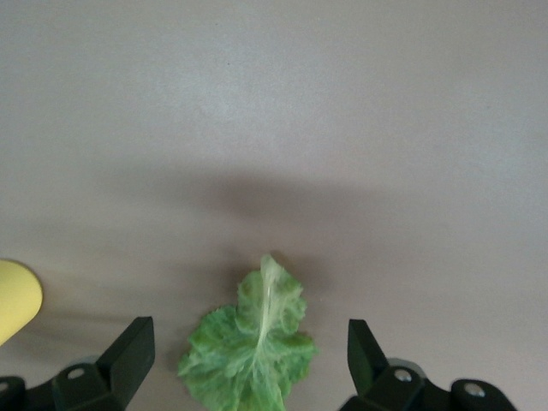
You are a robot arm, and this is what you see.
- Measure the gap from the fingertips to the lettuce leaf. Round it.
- 15 cm
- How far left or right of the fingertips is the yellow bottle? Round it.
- Left 19 cm
